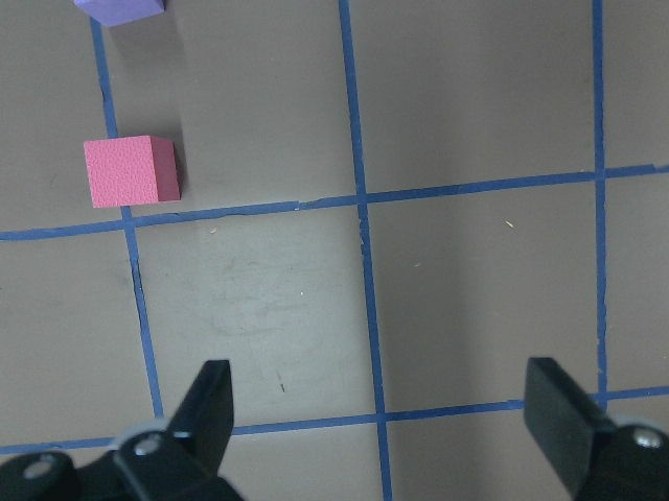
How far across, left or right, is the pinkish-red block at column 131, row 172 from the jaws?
left by 8.1 inches
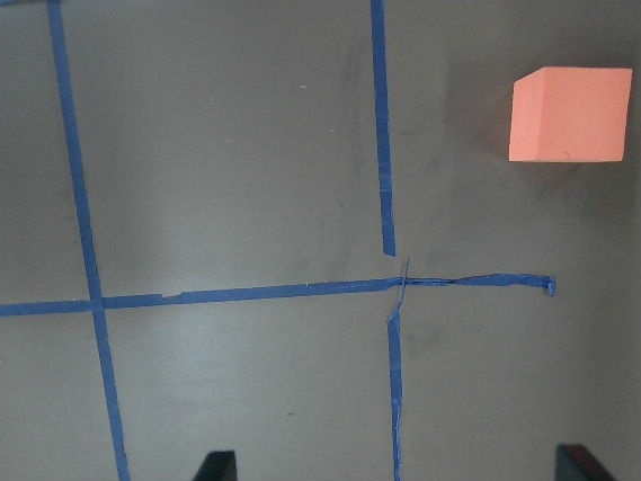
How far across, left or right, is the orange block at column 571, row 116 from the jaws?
right by 5.2 inches
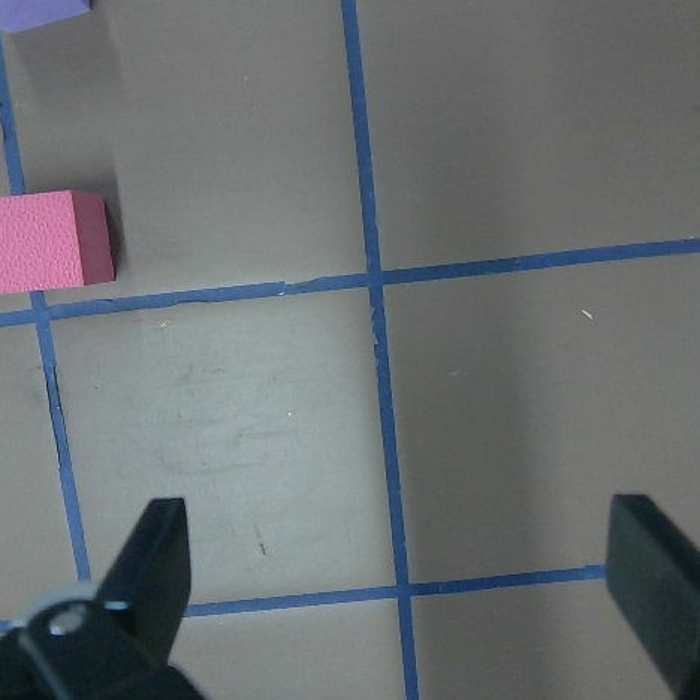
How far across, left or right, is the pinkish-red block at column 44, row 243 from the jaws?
left by 8.1 inches
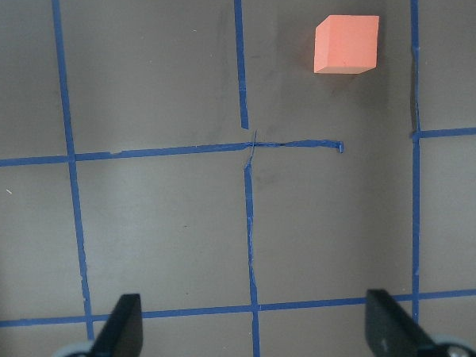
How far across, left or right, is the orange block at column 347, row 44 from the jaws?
right by 5.2 inches
